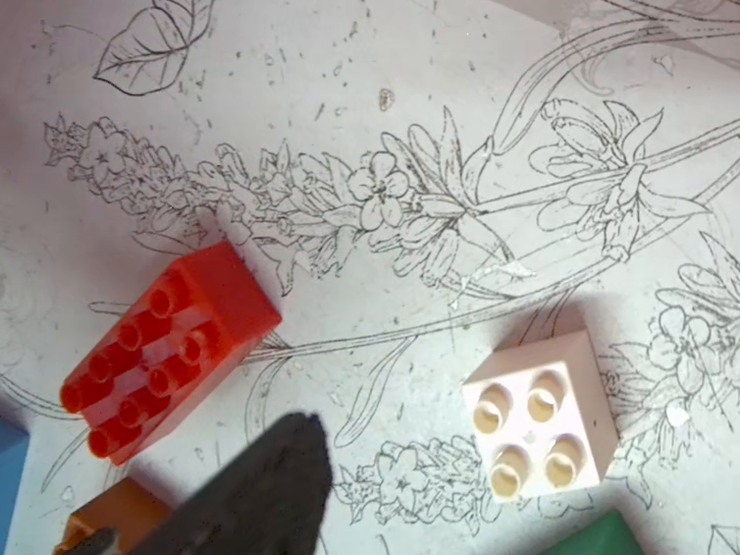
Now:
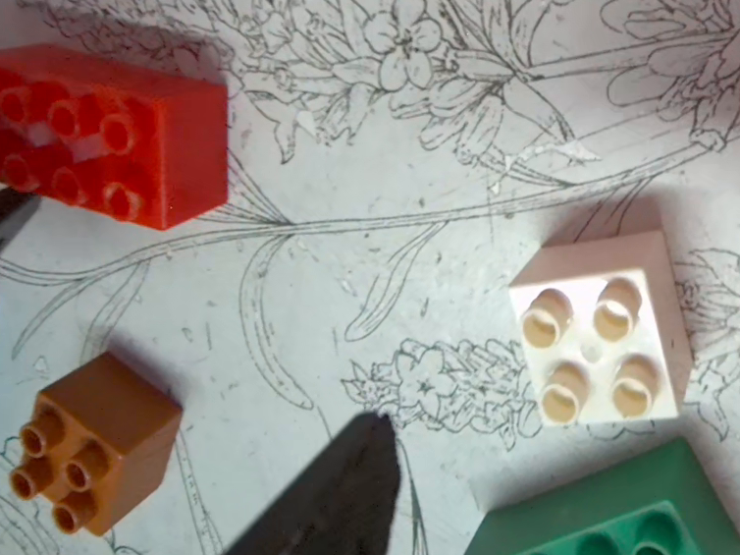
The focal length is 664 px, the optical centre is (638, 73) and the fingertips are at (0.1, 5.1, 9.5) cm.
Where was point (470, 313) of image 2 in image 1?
[437, 414]
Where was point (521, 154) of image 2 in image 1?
[474, 275]
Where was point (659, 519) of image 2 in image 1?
out of view
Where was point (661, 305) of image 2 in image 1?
[585, 391]
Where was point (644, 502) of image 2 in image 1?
out of view
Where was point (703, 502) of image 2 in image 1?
out of view
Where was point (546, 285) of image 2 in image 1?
[491, 380]
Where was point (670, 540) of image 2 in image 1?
out of view
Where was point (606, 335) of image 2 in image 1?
[538, 418]
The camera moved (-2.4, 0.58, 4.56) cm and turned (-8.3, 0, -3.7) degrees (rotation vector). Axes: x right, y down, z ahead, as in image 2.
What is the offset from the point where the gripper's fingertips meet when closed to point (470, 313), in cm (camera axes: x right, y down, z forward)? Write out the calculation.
In image 1: (437, 414)
Lens distortion: small
Without the rotation = (437, 414) rotated by (8.3, 0, 3.7) degrees = (431, 288)
Shift in x = 431 - 470 = -39 px
Pixels from centre = 431 - 638 = -207 px
Depth = (focal length * move right - pixels from centre * move ahead) / shift = (664 * (-2.4) - (-207) * 4.56) / (-39) = (-1593.6 - (-943.92)) / (-39) = -649.68 / (-39) = 16.7 cm
Right of the camera: about -4.2 cm
Down from the camera: about 5.6 cm
From the fingertips = (right, down, depth) - fingertips = (-4.2, 5.6, 16.7) - (0.1, 5.1, 9.5) = (-4.3, 0.5, 7.2) cm
If I closed now, would that point be between the fingertips? no
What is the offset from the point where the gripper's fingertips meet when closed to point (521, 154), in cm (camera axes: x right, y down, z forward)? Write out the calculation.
In image 1: (474, 275)
Lens distortion: small
Without the rotation = (474, 275) rotated by (8.3, 0, 3.7) degrees = (470, 163)
Shift in x = 470 - 521 = -51 px
Pixels from centre = 470 - 638 = -168 px
Depth = (focal length * move right - pixels from centre * move ahead) / shift = (664 * (-2.4) - (-168) * 4.56) / (-51) = (-1593.6 - (-766.08)) / (-51) = -827.52 / (-51) = 16.2 cm
Right of the camera = (x - centre x) * depth / focal length = (521 - 638) * 16.2 / 664 = -2.9 cm
Down from the camera = (y - centre y) * depth / focal length = (154 - 73) * 16.2 / 664 = 2.0 cm
From the fingertips = (right, down, depth) - fingertips = (-2.9, 2.0, 16.2) - (0.1, 5.1, 9.5) = (-3.0, -3.1, 6.7) cm
If I closed now, would that point be between the fingertips? no
